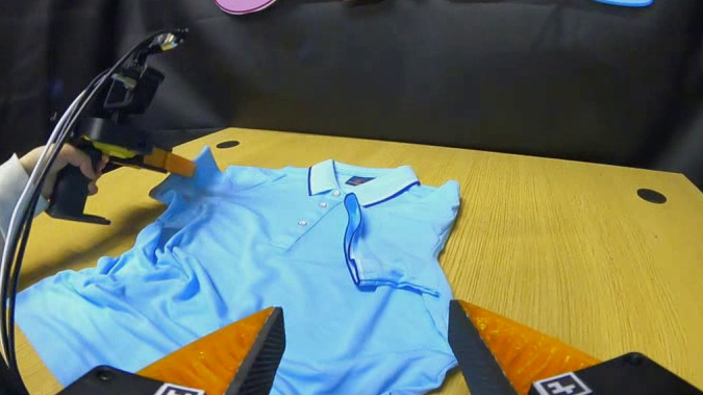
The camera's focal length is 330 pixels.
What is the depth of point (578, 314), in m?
0.220
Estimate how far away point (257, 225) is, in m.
0.383
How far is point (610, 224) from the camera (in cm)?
34.6
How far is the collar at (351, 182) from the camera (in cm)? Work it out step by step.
Physical size ≈ 14.7 cm
Endpoints: (308, 179), (407, 187)
Size in pixels = √((407 − 308)² + (187 − 179)²) = 99 px
Depth = focal length × physical size / size in pixels = 330 × 14.7 / 99 = 49.0 cm
